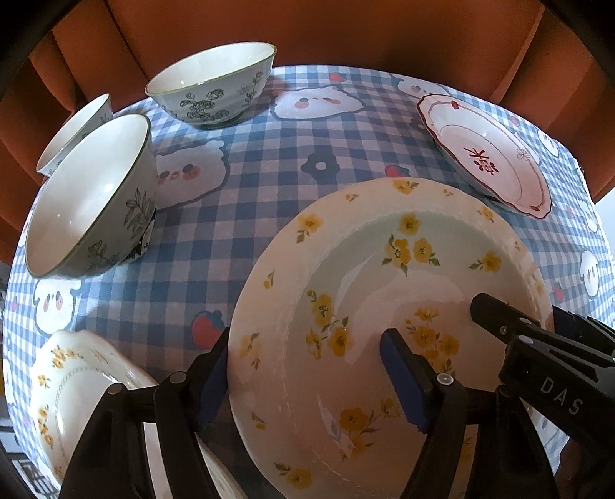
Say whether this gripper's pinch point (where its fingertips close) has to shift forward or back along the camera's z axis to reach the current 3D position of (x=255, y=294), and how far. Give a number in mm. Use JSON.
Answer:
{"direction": "back", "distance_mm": 27}

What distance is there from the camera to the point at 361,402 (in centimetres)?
11.0

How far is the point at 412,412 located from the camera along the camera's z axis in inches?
2.75

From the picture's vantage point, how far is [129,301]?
0.13 metres

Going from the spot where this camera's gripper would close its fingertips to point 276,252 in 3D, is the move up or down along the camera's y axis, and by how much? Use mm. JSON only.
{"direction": "up", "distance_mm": 42}

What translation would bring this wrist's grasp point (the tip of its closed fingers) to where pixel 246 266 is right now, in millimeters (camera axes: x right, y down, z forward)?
(-39, -36, 12)

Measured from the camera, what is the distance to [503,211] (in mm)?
169

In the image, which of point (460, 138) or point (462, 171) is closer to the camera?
point (462, 171)

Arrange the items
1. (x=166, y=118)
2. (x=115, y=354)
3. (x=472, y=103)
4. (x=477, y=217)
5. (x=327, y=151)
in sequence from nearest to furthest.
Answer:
(x=115, y=354) → (x=477, y=217) → (x=327, y=151) → (x=166, y=118) → (x=472, y=103)

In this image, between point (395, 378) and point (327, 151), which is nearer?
point (395, 378)

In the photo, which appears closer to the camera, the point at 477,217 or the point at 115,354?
the point at 115,354

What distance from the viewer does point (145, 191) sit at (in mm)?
104

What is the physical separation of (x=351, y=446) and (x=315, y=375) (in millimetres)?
47

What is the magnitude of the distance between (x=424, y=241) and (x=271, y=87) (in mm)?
253

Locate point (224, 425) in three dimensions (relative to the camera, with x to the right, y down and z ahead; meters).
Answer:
(-0.049, 0.091, 0.108)

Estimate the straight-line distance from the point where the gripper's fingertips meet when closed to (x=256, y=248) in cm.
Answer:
6.0

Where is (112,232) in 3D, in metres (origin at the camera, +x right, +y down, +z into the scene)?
(-0.098, -0.018, 0.086)

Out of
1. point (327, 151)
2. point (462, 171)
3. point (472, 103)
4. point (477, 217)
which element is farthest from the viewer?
point (472, 103)

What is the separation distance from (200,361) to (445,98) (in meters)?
0.33

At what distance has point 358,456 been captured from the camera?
0.09 meters

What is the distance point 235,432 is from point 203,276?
0.320 ft

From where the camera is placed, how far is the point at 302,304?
105 mm

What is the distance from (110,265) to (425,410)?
0.562 feet

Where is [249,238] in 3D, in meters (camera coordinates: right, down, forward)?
(-0.039, -0.019, 0.149)

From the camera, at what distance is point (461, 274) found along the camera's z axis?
13.1 cm

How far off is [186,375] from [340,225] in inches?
3.83

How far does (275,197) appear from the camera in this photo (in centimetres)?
16.1
